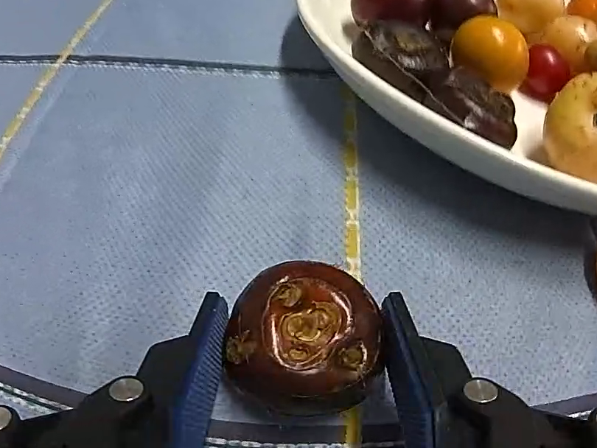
**Question:** Teleop here, how wide is the dark brown round fruit located at (304, 327) so I can set the jaws? Use cm. Answer in a sentence.
**Answer:** To grasp the dark brown round fruit located at (304, 327), the gripper must open about 3.9 cm.

**Question:** Which is closer: the dark brown round fruit located at (304, 327), the blue checked cloth? Answer in a sentence.
**Answer:** In the depth comparison of the dark brown round fruit located at (304, 327) and the blue checked cloth, the closer one is the dark brown round fruit.

